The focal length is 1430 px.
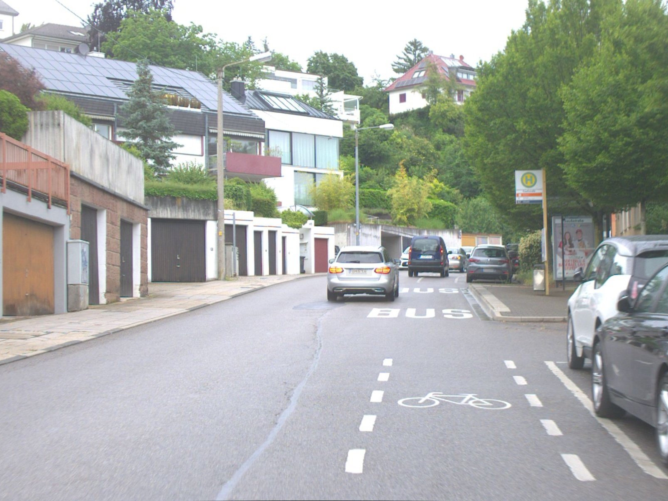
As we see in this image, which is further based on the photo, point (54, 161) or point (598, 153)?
point (598, 153)

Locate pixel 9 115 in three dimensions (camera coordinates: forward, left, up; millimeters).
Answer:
(31632, 7197, 2975)

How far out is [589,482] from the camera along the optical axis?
9.06 metres

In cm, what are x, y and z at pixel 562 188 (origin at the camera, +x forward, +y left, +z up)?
(4252, -679, 181)

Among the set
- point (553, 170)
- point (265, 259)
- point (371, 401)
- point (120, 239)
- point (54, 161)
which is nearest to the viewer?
point (371, 401)

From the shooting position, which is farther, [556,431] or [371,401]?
[371,401]

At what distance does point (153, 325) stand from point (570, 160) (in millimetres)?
14434

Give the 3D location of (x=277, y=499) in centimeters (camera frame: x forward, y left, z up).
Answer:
(822, 32, -142)

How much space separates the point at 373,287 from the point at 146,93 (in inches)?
1725

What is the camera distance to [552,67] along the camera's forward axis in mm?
38795

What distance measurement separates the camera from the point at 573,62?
37426mm

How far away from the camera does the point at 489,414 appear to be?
12717 mm

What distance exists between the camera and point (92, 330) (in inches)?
980

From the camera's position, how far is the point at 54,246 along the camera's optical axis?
99.8 ft

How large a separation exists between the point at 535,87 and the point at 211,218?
19020 mm

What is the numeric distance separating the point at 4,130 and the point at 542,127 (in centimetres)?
1634

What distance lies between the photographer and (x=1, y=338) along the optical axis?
2238cm

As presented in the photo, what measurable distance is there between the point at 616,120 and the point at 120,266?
12.6 meters

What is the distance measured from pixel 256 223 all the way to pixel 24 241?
35635mm

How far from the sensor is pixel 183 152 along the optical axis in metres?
77.1

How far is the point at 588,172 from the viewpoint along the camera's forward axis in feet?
103

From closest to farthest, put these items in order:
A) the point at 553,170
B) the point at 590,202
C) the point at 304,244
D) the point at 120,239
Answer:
the point at 120,239, the point at 590,202, the point at 553,170, the point at 304,244

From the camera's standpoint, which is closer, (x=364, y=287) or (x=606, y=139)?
(x=606, y=139)
